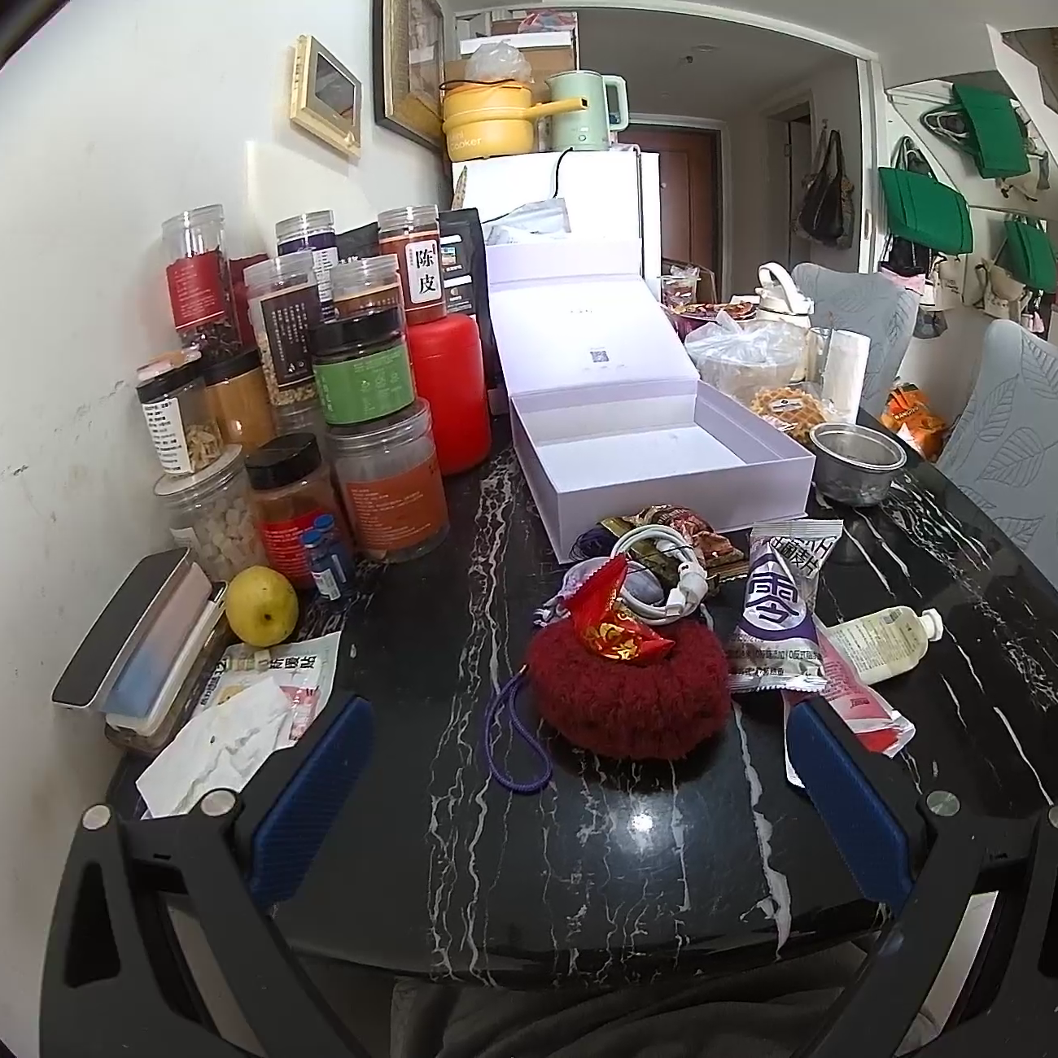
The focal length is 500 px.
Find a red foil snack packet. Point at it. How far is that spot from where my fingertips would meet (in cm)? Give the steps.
Where the fingertips would meet: pixel (573, 680), depth ≈ 13.1 cm
Red foil snack packet: pixel (607, 630), depth ≈ 23.1 cm
Ahead = object depth - fingertip depth = 23.1 - 13.1 = 10.0 cm
Right of the fingertips ≈ 1.5 cm
Down from the fingertips ≈ 0.2 cm
Distance = √(ahead² + right² + down²) = √(10.0² + 1.5² + 0.2²) = 10.1 cm
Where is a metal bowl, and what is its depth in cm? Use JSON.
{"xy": [855, 468], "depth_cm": 38.0}
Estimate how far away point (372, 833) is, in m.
0.20
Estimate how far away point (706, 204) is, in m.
3.21
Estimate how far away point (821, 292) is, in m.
0.91
